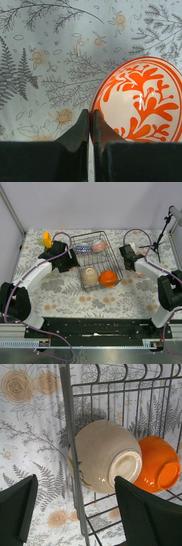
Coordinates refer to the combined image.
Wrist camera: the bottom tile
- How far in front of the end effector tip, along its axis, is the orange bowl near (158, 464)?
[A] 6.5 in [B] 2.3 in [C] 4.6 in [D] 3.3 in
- D
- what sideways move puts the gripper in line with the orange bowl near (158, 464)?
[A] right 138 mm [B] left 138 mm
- A
